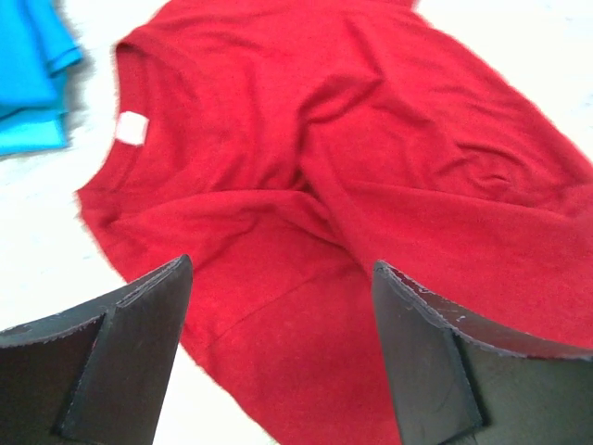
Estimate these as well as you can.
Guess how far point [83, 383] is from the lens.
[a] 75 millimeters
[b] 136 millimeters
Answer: a
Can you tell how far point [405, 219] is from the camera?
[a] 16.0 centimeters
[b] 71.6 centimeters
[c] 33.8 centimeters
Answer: c
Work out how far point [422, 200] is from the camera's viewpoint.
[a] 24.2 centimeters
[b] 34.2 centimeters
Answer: b
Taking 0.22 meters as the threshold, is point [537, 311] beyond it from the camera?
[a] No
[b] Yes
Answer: b
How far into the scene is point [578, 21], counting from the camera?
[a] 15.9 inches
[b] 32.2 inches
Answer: a
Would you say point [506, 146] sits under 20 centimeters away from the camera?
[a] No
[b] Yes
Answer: a
